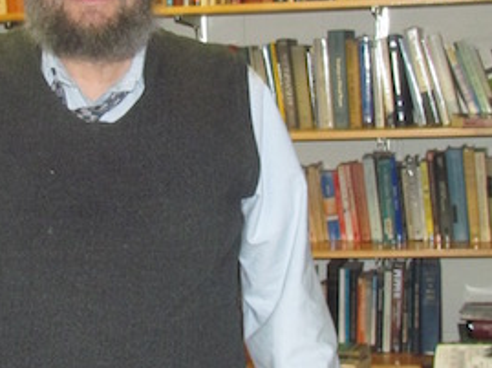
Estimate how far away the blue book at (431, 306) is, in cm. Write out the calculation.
Edges: (430, 258), (430, 354)
Actual span ≈ 28.6 cm
Span in pixels = 354 - 258 = 96 px
Focal length ≈ 960 px
Distance = focal length * actual span / span in pixels = 960 * 28.6 / 96 = 286.0 cm
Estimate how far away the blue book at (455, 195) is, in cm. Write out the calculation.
Edges: (453, 147), (460, 243)
Actual span ≈ 28.5 cm
Span in pixels = sqrt((460 - 453)^2 + (243 - 147)^2) = 96 px
Distance = focal length * actual span / span in pixels = 960 * 28.5 / 96 = 285.0 cm
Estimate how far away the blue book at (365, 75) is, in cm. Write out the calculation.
Edges: (365, 35), (367, 127)
Actual span ≈ 27.1 cm
Span in pixels = sqrt((367 - 365)^2 + (127 - 35)^2) = 92 px
Distance = focal length * actual span / span in pixels = 960 * 27.1 / 92 = 282.8 cm
